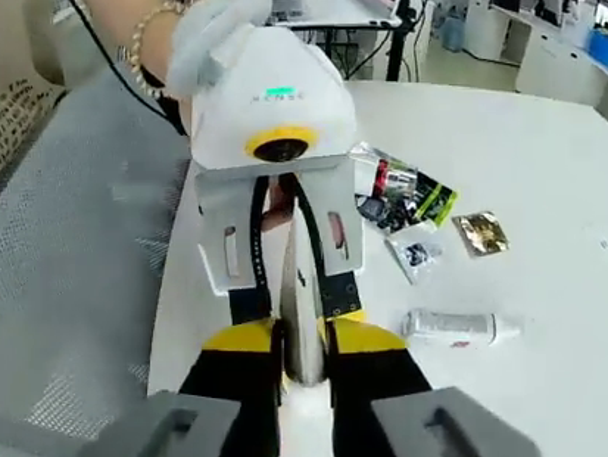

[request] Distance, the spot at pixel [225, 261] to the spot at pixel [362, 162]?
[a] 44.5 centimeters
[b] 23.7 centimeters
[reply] b
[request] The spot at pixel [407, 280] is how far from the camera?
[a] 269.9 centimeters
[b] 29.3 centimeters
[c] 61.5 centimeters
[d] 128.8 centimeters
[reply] b
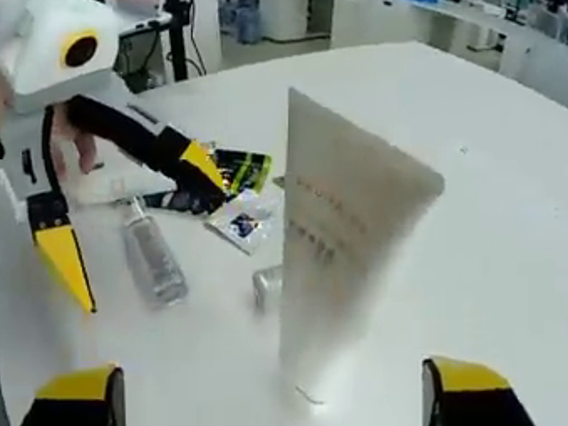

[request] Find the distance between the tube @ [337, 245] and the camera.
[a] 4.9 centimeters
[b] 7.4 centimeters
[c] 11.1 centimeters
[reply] c
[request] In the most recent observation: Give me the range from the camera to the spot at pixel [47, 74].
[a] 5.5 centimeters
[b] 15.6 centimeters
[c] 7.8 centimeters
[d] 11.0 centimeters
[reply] b
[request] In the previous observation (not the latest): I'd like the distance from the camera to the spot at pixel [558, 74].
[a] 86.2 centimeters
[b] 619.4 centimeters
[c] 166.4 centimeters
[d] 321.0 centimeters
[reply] c
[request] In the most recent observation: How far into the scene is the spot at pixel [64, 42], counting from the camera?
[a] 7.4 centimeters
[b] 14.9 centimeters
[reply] b
